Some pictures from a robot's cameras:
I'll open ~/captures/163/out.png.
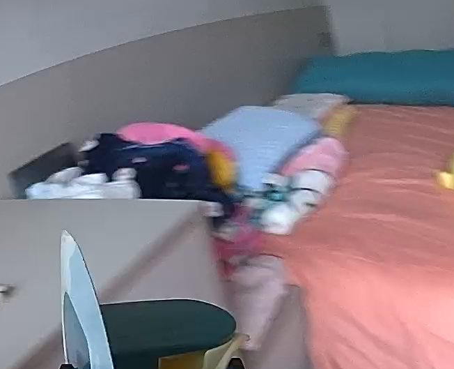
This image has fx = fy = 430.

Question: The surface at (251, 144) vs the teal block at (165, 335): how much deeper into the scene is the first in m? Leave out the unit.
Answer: 0.958

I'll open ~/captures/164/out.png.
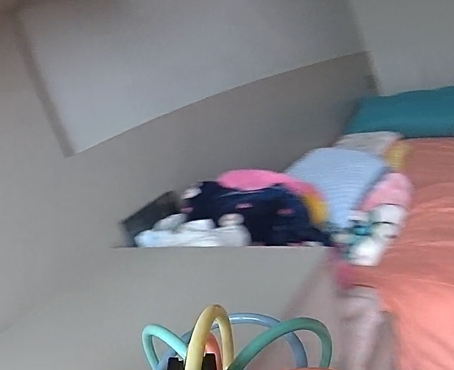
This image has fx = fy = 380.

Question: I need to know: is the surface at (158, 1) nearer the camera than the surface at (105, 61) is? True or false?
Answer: false

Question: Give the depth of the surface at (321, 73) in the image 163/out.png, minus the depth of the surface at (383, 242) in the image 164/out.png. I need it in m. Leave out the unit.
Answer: 1.046

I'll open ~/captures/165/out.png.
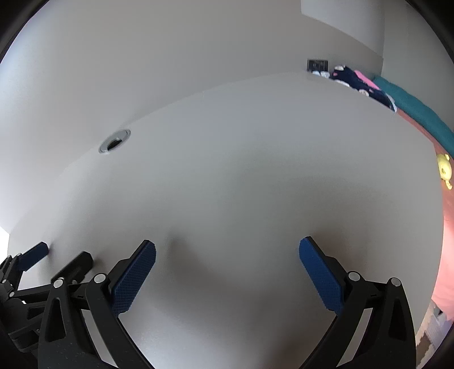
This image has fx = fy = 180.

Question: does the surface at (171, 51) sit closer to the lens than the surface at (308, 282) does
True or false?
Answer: false

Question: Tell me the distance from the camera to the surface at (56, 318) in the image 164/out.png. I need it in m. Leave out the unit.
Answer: 0.541

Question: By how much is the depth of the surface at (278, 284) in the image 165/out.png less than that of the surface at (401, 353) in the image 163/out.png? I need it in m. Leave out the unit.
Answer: 0.645

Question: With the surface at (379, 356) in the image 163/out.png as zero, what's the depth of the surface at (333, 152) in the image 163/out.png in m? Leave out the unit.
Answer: 0.415

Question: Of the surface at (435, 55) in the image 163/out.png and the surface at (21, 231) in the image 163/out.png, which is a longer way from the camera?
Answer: surface at (435, 55) in the image 163/out.png

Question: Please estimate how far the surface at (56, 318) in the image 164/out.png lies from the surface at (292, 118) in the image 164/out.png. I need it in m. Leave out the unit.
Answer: 1.155

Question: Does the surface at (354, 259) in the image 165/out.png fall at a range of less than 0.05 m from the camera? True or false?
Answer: false

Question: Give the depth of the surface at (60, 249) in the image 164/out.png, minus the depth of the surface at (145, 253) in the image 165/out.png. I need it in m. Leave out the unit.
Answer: 0.590

